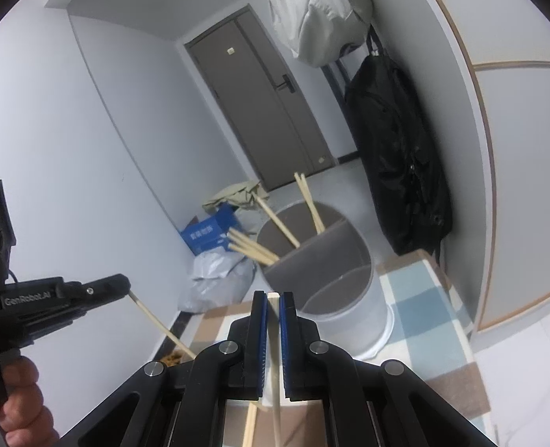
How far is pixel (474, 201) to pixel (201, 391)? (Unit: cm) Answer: It's about 44.5 cm.
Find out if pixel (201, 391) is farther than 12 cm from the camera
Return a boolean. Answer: False
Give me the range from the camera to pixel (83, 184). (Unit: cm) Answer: Maybe 90.8 cm.
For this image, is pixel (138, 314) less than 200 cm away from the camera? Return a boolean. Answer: True
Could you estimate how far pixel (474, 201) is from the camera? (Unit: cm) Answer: Depth: 30.5 cm.
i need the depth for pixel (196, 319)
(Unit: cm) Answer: Its depth is about 121.9 cm.
